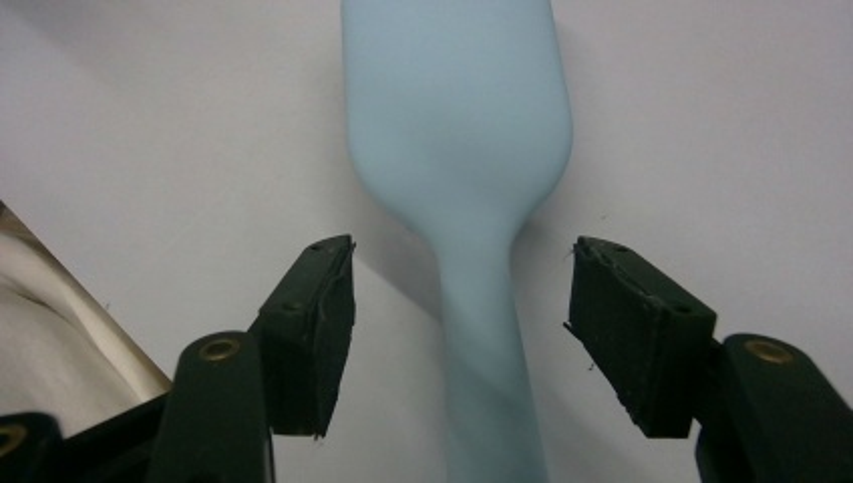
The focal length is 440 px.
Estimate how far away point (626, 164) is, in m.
0.16
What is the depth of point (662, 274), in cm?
8.0
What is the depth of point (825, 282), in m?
0.14
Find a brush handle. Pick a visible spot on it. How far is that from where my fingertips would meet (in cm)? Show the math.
Where the fingertips would meet: at (460, 266), depth ≈ 11.2 cm
Brush handle: at (493, 431), depth ≈ 11.2 cm
Ahead = object depth - fingertip depth = 11.2 - 11.2 = 0.0 cm
Right of the fingertips ≈ 0.9 cm
Down from the fingertips ≈ 4.3 cm
Straight-line distance = √(ahead² + right² + down²) = √(0.0² + 0.9² + 4.3²) = 4.4 cm
